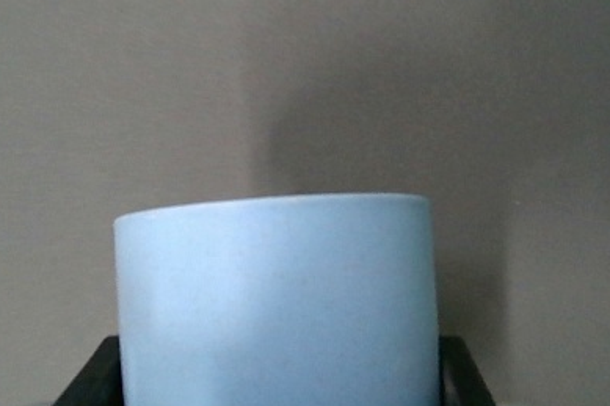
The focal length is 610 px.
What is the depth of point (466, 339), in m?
0.22
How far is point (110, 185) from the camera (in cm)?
23.0
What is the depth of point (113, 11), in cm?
22.6
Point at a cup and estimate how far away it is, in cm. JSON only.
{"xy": [279, 315], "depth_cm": 11.1}
